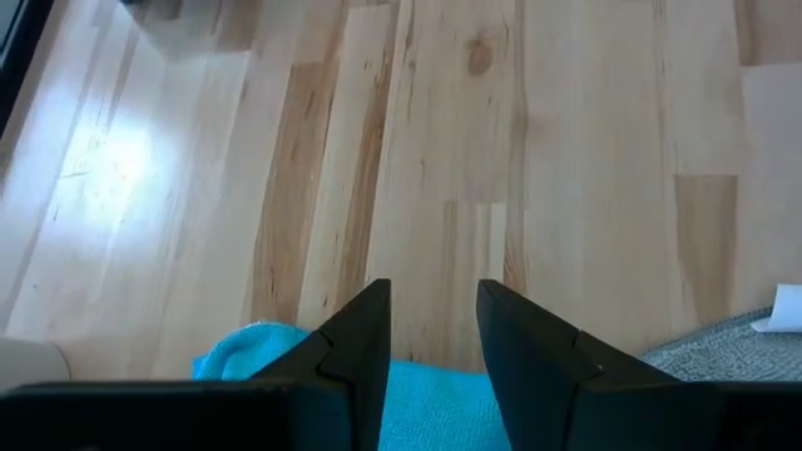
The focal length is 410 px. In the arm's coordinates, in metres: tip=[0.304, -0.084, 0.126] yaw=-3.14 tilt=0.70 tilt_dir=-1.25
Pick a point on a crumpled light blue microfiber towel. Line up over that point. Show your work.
Crumpled light blue microfiber towel: pixel (426, 401)
Spot straight below the gripper: (483, 332)
Offset right in the picture ≈ -0.028 m
Offset up in the picture ≈ -0.036 m
Picture right, in the arm's axes = (cos(yaw), sin(yaw)) = (cos(-3.14), sin(-3.14)) = (-1.000, -0.002)
Picture up, in the arm's axes = (-sin(yaw), cos(yaw)) = (0.002, -1.000)
Move = offset right * picture right + offset up * picture up = -0.028 * (-1.000, -0.002) + (-0.036) * (0.002, -1.000) = (0.028, 0.036) m
Goal = tip + move = (0.304, -0.084) + (0.028, 0.036) = (0.332, -0.048) m
Distance to move = sqrt(0.028^2 + 0.036^2) = 0.046 m
Already lined up (within 0.02 m)? 0.046 >= 0.02, so no
